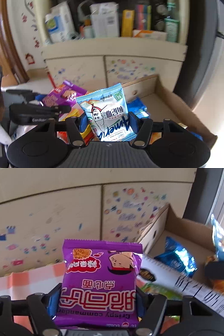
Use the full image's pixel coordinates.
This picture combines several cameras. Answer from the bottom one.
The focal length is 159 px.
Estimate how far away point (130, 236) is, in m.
0.38
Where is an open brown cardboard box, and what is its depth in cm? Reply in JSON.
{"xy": [190, 229], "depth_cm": 34.9}
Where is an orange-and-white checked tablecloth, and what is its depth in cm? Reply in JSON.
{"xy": [23, 278], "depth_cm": 29.7}
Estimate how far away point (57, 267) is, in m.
0.33
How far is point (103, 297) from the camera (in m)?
0.12
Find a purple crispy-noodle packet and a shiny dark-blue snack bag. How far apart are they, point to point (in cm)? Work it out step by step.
Purple crispy-noodle packet: at (99, 285), depth ~ 12.6 cm
Shiny dark-blue snack bag: at (178, 261), depth ~ 24.2 cm
Offset in the image plane ~ 13.5 cm
Depth offset = 24.2 - 12.6 = 11.6 cm
Distance = sqrt(offset in the image plane**2 + depth offset**2) = sqrt(13.5**2 + 11.6**2) = 17.8 cm
